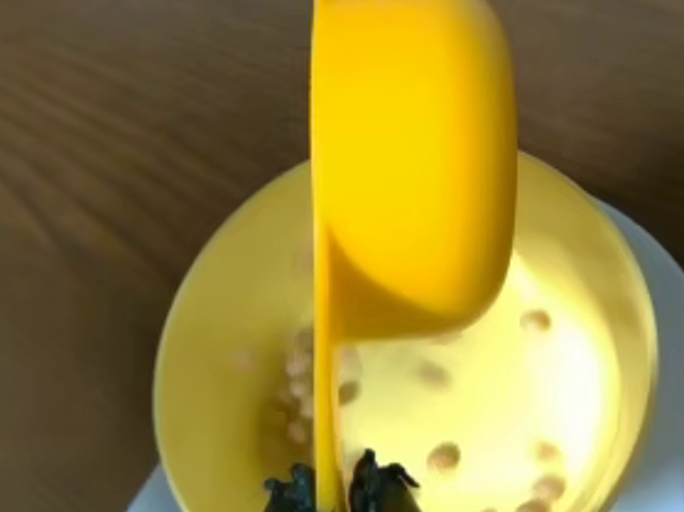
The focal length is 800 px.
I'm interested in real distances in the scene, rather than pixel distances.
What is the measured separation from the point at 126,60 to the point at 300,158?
0.123 metres

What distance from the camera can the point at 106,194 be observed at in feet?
1.147

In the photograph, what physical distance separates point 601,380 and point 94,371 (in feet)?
0.642

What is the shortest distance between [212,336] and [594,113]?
16.8 centimetres

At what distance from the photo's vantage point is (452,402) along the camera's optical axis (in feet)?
0.701

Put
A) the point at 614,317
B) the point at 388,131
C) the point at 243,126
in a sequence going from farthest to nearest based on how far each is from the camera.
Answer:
1. the point at 243,126
2. the point at 614,317
3. the point at 388,131

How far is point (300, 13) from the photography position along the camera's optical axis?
0.367 meters

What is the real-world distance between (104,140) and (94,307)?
87 mm

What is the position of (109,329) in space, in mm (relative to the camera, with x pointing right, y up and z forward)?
(-93, -29, 315)

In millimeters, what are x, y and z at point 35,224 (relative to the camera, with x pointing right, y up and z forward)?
(-138, 14, 355)

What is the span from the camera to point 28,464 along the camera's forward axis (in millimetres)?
297

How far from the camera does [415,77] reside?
0.341ft

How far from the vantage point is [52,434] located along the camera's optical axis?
0.982 feet

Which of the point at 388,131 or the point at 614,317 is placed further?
the point at 614,317

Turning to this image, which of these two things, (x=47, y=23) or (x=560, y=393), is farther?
(x=47, y=23)

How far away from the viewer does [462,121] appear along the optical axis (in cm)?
10.3

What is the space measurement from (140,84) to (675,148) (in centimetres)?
23.7

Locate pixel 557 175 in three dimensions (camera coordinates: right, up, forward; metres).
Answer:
(0.050, 0.019, 0.188)

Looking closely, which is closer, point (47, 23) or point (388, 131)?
point (388, 131)

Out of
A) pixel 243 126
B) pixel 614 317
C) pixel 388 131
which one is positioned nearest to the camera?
pixel 388 131

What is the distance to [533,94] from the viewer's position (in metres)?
0.307

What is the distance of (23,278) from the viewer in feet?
1.120
